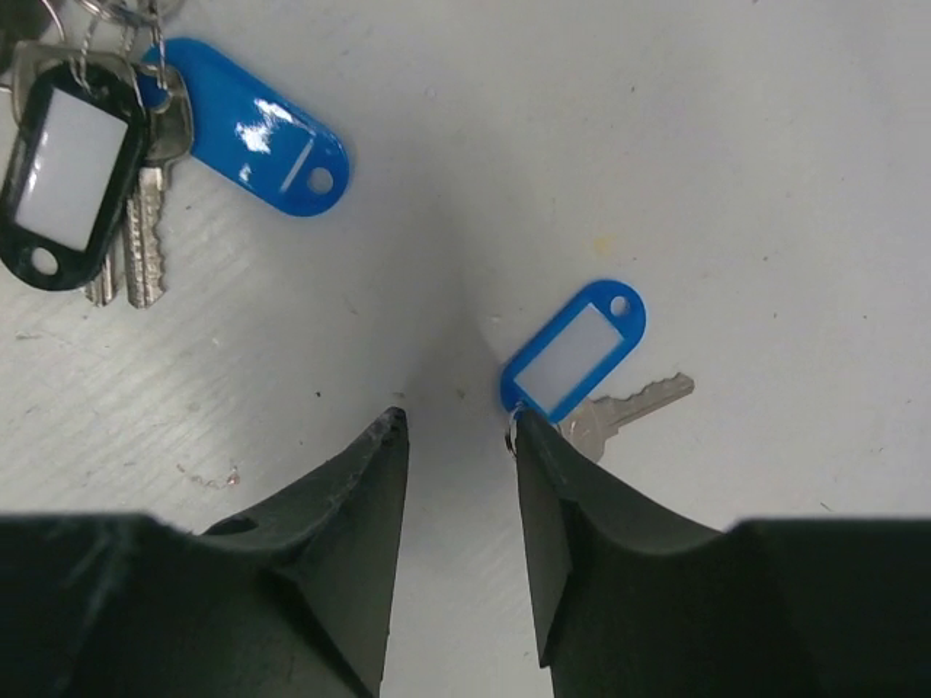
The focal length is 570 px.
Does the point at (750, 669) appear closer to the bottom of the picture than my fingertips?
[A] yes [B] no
[A]
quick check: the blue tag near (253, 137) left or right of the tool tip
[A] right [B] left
[B]
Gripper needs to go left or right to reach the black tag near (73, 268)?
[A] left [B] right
[A]
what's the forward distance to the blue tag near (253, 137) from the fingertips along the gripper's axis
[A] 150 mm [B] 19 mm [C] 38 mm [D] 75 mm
[C]
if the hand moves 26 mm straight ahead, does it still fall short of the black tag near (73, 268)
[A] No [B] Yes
[A]
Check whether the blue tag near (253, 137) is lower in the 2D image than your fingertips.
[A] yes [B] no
[B]
